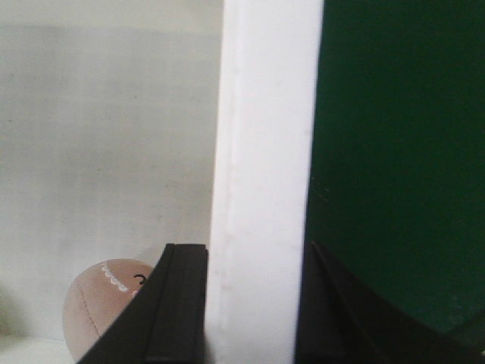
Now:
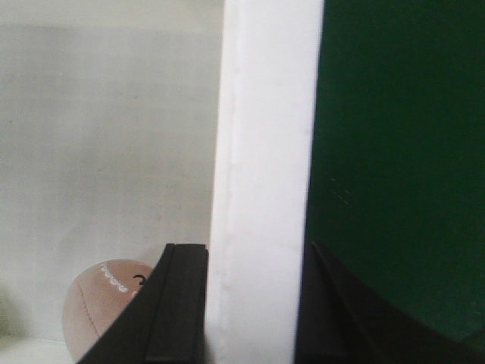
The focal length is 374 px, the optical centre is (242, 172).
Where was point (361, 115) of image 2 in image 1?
[341, 113]
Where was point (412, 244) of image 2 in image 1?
[393, 238]
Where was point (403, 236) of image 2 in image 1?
[384, 230]
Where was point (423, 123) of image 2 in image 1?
[402, 120]
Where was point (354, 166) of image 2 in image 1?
[335, 163]
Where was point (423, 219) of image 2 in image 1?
[404, 213]
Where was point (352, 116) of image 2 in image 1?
[333, 114]
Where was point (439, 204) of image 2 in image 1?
[418, 198]
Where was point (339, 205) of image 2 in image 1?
[321, 202]
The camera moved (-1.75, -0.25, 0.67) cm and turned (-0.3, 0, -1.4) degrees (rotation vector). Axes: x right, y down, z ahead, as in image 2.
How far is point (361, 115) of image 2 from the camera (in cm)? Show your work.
In image 1: (341, 113)
Lens distortion: small
Without the rotation = (341, 113) rotated by (0.3, 0, 1.4) degrees = (343, 113)
Shift in x = 343 - 361 = -18 px
Pixels from centre = 343 - 242 = 101 px
Depth = (focal length * move right - pixels from centre * move ahead) / shift = (374 * (-1.75) - 101 * 0.67) / (-18) = (-654.5 - 67.67) / (-18) = -722.17 / (-18) = 40.1 cm
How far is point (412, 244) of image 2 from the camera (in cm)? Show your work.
In image 1: (393, 238)
Lens distortion: small
Without the rotation = (393, 238) rotated by (0.3, 0, 1.4) degrees = (391, 240)
Shift in x = 391 - 412 = -21 px
Pixels from centre = 391 - 242 = 149 px
Depth = (focal length * move right - pixels from centre * move ahead) / shift = (374 * (-1.75) - 149 * 0.67) / (-21) = (-654.5 - 99.83) / (-21) = -754.33 / (-21) = 35.9 cm
